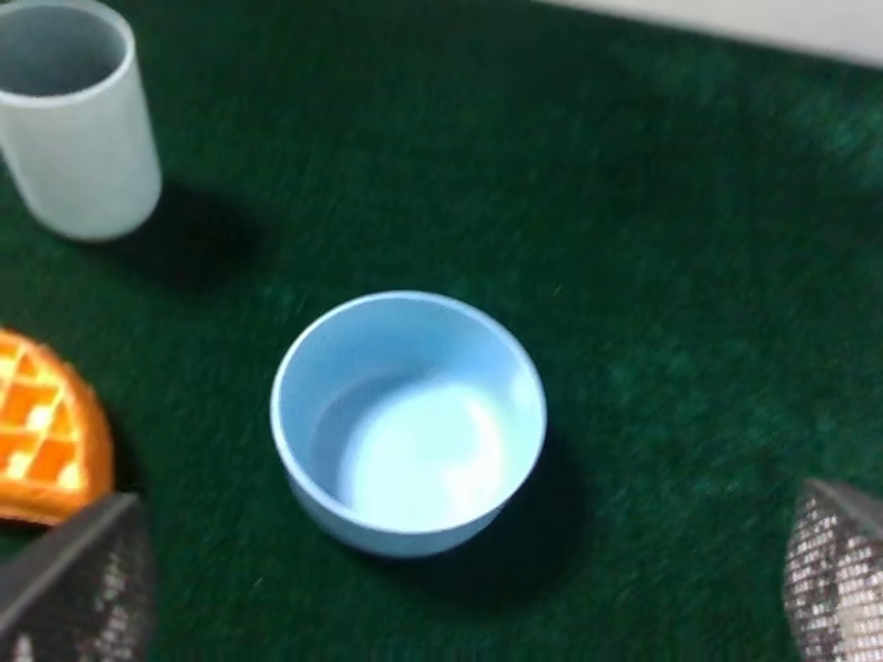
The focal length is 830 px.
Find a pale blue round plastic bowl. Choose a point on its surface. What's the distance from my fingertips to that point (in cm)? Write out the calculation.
Where the fingertips would meet: pixel (471, 549), depth ~ 12.0 cm
Pale blue round plastic bowl: pixel (346, 517), depth ~ 32.0 cm
Ahead = object depth - fingertip depth = 32.0 - 12.0 = 20.0 cm
Right of the fingertips ~ -4.0 cm
Down from the fingertips ~ 3.9 cm
Straight-line distance = sqrt(ahead**2 + right**2 + down**2) = sqrt(20.0**2 + (-4.0)**2 + 3.9**2) = 20.8 cm
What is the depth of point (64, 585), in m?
0.101
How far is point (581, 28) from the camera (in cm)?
58.3
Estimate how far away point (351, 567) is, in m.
0.364
